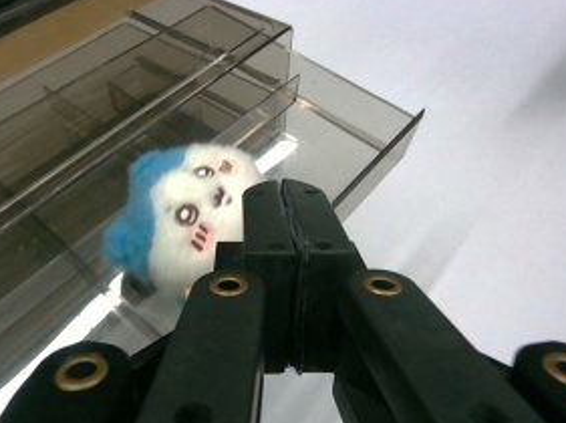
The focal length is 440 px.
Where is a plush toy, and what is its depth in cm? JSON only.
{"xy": [190, 180], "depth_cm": 15.7}
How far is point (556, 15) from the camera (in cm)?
42.3
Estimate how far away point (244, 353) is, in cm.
6.3
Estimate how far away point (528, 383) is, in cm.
6.0
